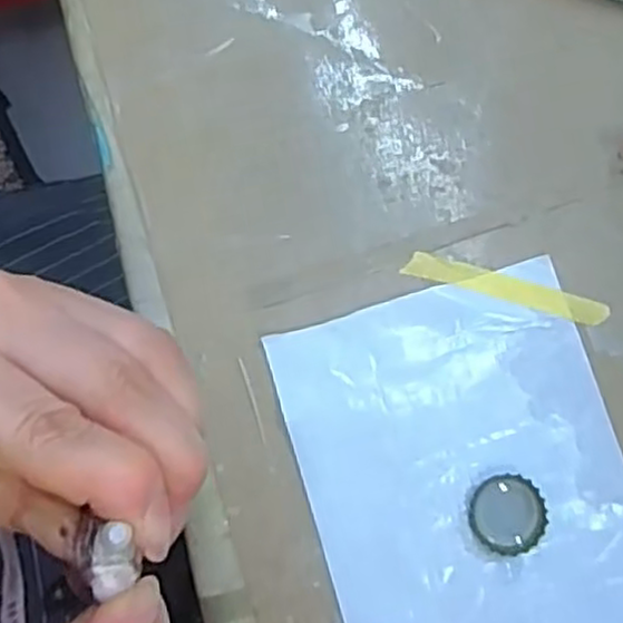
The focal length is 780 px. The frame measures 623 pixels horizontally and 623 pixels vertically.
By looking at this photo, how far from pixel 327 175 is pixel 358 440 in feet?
0.35

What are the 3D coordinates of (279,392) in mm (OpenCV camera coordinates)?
(-11, 30, 318)

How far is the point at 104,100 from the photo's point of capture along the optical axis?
0.34 meters

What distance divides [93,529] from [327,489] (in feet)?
0.41

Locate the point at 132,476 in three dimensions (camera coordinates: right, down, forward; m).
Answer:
(-0.040, 0.036, 0.193)

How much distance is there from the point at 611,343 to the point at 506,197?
0.237 ft

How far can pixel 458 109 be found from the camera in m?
0.32

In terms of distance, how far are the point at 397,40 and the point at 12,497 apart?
22.7 cm

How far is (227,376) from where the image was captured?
32.2cm

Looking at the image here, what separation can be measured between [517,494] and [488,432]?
0.081 ft

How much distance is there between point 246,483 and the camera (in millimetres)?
320

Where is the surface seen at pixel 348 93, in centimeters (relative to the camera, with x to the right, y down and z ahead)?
(1.6, -9.4, 32.5)

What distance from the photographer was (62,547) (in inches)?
8.20

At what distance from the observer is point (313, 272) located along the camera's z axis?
321 millimetres

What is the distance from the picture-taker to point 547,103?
1.039ft

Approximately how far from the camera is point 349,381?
31.5 cm

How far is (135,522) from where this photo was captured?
0.641 feet
